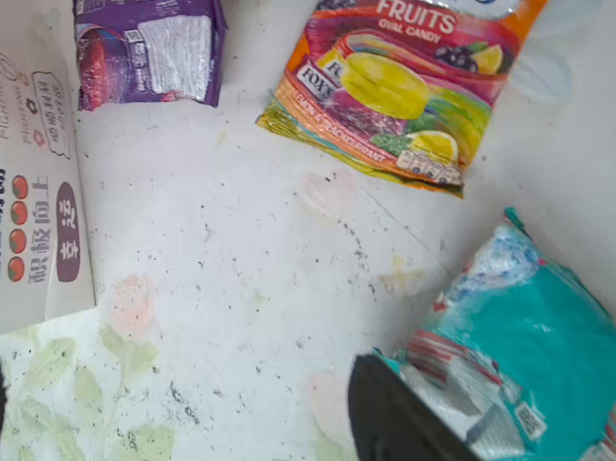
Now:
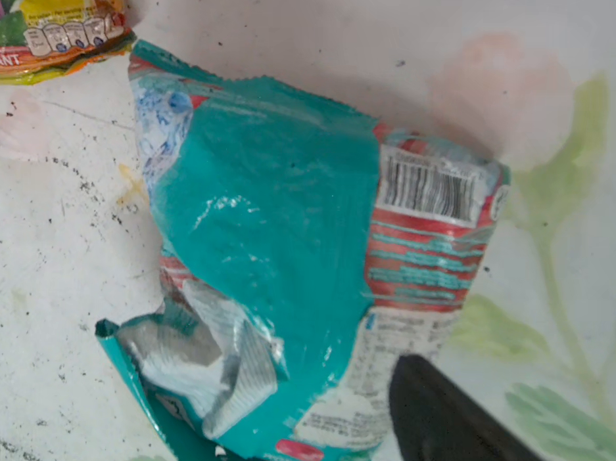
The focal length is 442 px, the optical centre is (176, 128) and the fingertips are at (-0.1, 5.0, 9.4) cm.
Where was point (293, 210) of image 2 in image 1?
[582, 355]
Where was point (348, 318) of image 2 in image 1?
[586, 438]
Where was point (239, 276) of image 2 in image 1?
[533, 372]
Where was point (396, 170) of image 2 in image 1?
out of view
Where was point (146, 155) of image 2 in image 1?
[480, 270]
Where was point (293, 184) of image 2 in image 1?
[587, 341]
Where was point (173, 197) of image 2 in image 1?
[496, 304]
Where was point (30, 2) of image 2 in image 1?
[421, 138]
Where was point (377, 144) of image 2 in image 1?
out of view
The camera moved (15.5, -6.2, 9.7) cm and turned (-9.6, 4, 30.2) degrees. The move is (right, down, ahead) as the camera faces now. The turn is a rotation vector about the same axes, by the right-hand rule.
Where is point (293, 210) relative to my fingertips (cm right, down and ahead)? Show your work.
Match in image 1: (582, 355)
Lens distortion: small
Corrected for the turn = (582, 355) rotated by (9.6, -4, -30.2) degrees = (554, 60)
Disparity in x = 554 - 293 = 261 px
Pixels from centre = 554 - 176 = 378 px
Depth = (focal length * move right - pixels from centre * move ahead) / disparity = (442 * 15.5 - 378 * 9.7) / 261 = (6851 - 3666.6) / 261 = 3184.4 / 261 = 12.2 cm
Right of the camera ~ 3.2 cm
Down from the camera ~ 2.1 cm
Offset = (right, down, depth) - fingertips = (3.2, 2.1, 12.2) - (-0.1, 5.0, 9.4) = (3.3, -2.9, 2.8) cm
Between the fingers? no
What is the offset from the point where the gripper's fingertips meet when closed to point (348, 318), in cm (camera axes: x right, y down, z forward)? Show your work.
Match in image 1: (586, 438)
Lens distortion: small
Corrected for the turn = (586, 438) rotated by (9.6, -4, -30.2) degrees = (582, 123)
Disparity in x = 582 - 348 = 234 px
Pixels from centre = 582 - 176 = 406 px
Depth = (focal length * move right - pixels from centre * move ahead) / disparity = (442 * 15.5 - 406 * 9.7) / 234 = (6851 - 3938.2) / 234 = 2912.8 / 234 = 12.4 cm
Right of the camera ~ 4.8 cm
Down from the camera ~ 5.0 cm
Offset = (right, down, depth) - fingertips = (4.8, 5.0, 12.4) - (-0.1, 5.0, 9.4) = (4.9, 0.0, 3.0) cm
Between the fingers? no
